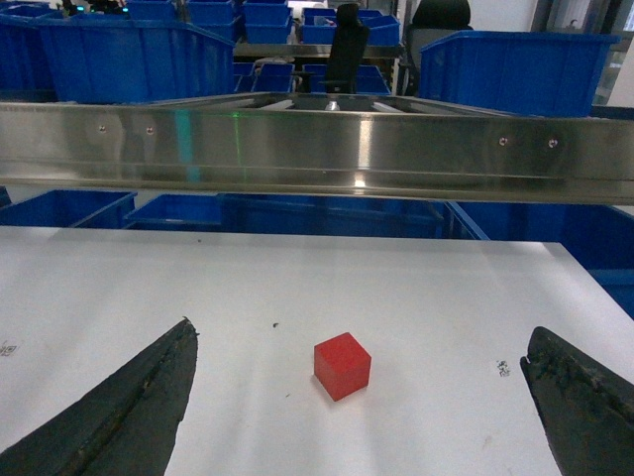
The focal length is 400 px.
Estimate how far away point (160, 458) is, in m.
0.084
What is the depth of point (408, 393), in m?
0.337
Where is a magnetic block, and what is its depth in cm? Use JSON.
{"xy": [342, 362], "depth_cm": 32.1}
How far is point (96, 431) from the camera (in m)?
0.064
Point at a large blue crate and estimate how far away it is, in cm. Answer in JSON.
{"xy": [172, 59], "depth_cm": 90.0}
